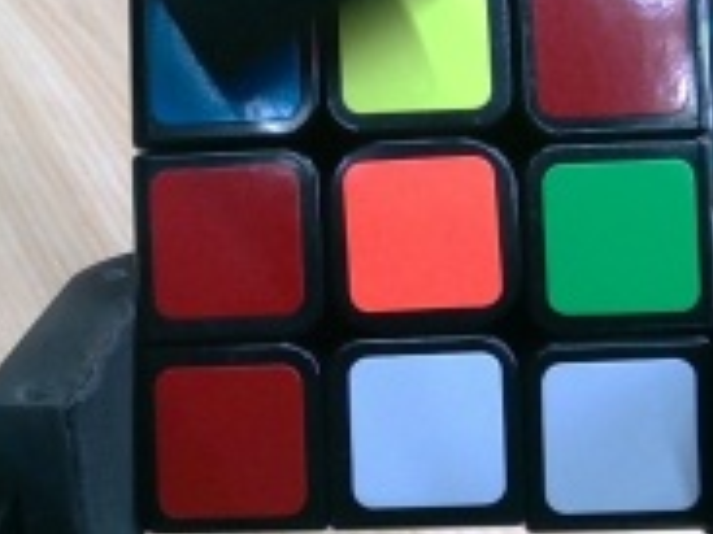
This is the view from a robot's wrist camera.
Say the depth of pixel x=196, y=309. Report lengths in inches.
3.2 inches
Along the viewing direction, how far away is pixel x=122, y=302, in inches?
3.3 inches
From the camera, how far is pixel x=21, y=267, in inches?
8.9 inches
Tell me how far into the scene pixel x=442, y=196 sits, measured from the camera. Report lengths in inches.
3.2 inches
